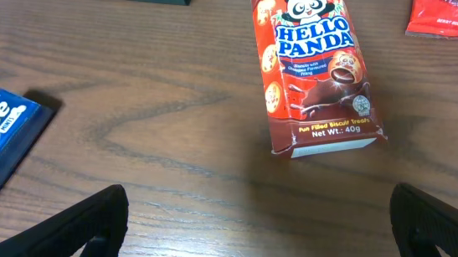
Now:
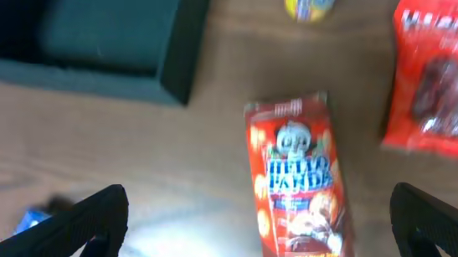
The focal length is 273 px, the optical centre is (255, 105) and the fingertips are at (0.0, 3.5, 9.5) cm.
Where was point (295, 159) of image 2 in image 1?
[309, 25]
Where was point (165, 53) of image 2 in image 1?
out of view
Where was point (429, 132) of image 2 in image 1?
out of view
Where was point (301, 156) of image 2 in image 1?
[315, 20]
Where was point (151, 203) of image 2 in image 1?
[143, 96]
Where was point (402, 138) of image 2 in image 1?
[429, 21]
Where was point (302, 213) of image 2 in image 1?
[320, 77]
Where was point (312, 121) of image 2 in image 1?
out of view
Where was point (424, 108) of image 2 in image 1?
out of view
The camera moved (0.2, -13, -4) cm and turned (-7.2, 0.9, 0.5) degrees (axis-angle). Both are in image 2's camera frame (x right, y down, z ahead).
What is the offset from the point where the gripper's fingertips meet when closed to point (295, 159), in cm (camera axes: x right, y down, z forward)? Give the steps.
Match in image 1: (309, 25)
Lens distortion: small
Corrected for the turn = (309, 25) rotated by (7.2, -0.9, -0.5) degrees = (306, -14)
Parallax in y = -14 - 159 = -173 px
Pixels from centre = -14 - 105 = -119 px
Depth = (focal length * move down - pixels from centre * move ahead) / parallax = (273 * (-13) - (-119) * (-4)) / (-173) = (-3549 - 476) / (-173) = -4025 / (-173) = 23.3 cm
Right of the camera = (x - centre x) * depth / focal length = (295 - 255) * 23.3 / 273 = 3.4 cm
Down from the camera = (y - centre y) * depth / focal length = (159 - 105) * 23.3 / 273 = 4.6 cm
From the fingertips = (right, down, depth) - fingertips = (3.4, 4.6, 23.3) - (0.0, 3.5, 9.5) = (3.4, 1.1, 13.8) cm
Would the fingertips close on that exact spot? no
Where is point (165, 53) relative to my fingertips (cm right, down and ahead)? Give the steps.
Match in image 1: out of view, so can't triangulate
Estimated depth: about 21.3 cm
Right of the camera = (x - centre x) * depth / focal length = (165 - 255) * 21.3 / 273 = -7.0 cm
Down from the camera = (y - centre y) * depth / focal length = (53 - 105) * 21.3 / 273 = -4.1 cm
From the fingertips = (right, down, depth) - fingertips = (-7.0, -4.1, 21.3) - (0.0, 3.5, 9.5) = (-7.0, -7.6, 11.8) cm
Would the fingertips close on that exact spot? no
